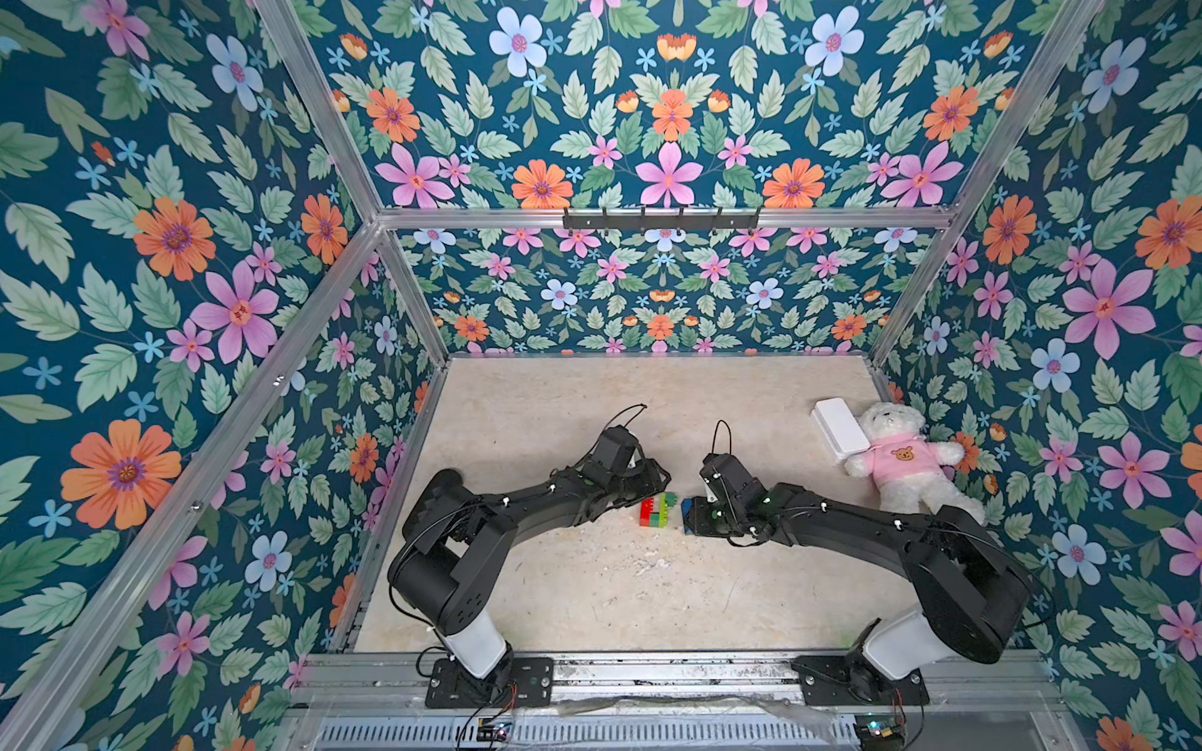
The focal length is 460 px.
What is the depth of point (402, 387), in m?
1.096
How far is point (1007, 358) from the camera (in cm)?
84.4
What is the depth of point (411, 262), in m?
1.042
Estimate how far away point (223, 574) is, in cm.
62.8
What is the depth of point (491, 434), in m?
1.076
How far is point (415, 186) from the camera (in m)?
0.906
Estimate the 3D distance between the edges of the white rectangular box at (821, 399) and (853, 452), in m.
0.139
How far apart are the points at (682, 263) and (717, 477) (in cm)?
55.7
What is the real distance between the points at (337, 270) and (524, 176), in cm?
38.6
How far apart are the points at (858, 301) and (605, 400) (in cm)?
67.6
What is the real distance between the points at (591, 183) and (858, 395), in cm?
80.3
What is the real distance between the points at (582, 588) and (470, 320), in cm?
71.4
